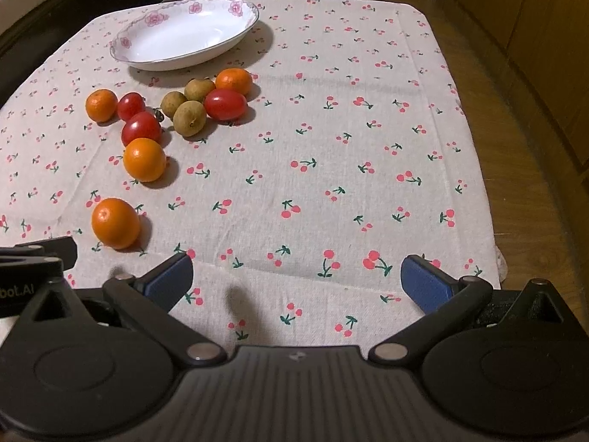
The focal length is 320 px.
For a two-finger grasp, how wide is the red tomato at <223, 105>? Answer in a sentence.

The breadth of the red tomato at <223, 105> is about 3.8 cm.

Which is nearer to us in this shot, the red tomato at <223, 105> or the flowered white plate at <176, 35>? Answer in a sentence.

Measured from the camera, the closer of the red tomato at <223, 105> and the flowered white plate at <176, 35> is the red tomato.

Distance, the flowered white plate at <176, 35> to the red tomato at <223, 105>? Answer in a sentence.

Taking depth into account, the flowered white plate at <176, 35> and the red tomato at <223, 105> are 19.9 cm apart.

